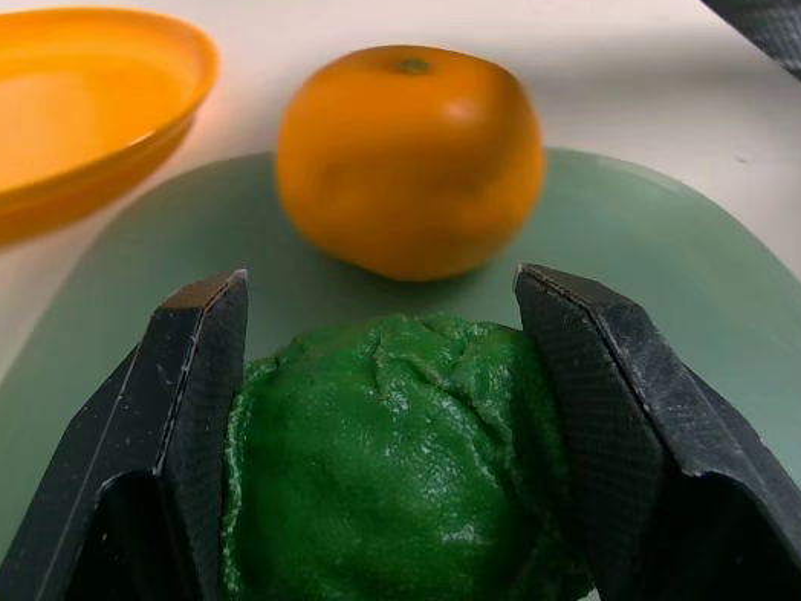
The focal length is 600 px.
the round orange fruit at (410,156) est. width - 75 millimetres
